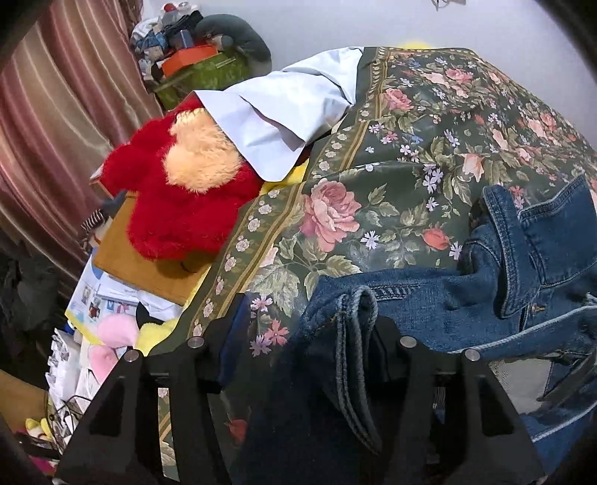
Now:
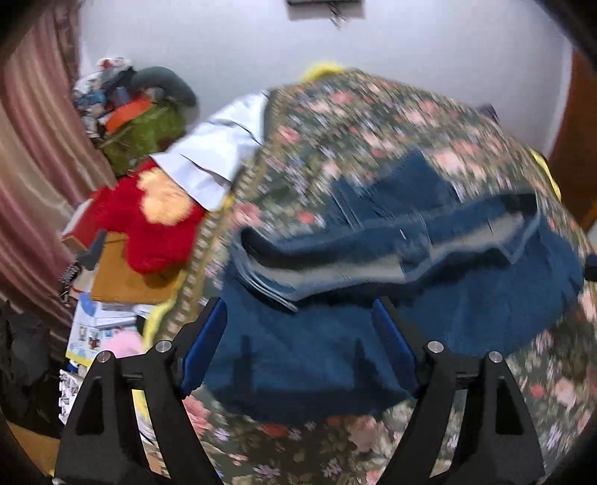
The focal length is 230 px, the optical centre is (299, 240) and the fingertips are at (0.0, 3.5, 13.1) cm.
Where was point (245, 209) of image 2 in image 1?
[331, 194]
